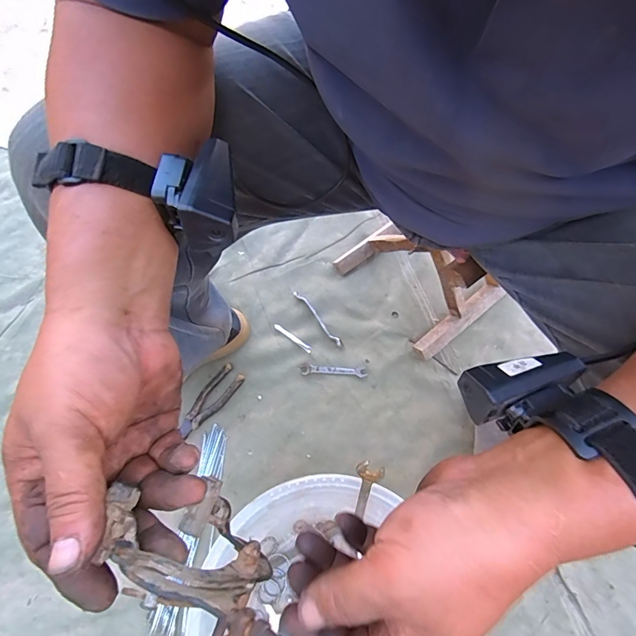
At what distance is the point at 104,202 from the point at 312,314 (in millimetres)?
551

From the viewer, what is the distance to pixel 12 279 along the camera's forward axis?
79.6 cm

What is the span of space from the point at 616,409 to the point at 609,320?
135 mm

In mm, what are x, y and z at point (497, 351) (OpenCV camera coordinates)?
(336, 62, 748)

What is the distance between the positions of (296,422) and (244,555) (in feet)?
1.599

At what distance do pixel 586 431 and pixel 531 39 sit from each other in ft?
0.576

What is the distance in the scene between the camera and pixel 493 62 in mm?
171

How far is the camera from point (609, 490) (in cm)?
17.8

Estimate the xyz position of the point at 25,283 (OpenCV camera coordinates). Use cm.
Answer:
(-58.3, -6.9, 80.0)

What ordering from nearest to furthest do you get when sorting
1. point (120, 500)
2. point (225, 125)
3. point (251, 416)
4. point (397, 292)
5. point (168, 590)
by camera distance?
point (168, 590) < point (120, 500) < point (225, 125) < point (251, 416) < point (397, 292)

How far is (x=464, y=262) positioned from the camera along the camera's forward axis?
0.474 meters

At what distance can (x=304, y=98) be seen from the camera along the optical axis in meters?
0.349

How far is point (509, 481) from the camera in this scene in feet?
0.625

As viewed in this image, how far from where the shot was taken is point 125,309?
0.216m

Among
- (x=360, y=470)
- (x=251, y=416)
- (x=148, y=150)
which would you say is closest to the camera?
(x=148, y=150)

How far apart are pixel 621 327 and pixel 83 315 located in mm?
356

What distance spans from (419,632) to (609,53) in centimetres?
24.7

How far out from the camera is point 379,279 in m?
0.794

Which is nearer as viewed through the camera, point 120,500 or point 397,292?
point 120,500

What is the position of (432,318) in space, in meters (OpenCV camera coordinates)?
(0.218, 0.001, 0.765)

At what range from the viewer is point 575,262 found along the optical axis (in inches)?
13.16

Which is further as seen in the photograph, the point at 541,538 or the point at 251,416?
the point at 251,416

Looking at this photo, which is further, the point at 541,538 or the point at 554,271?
the point at 554,271
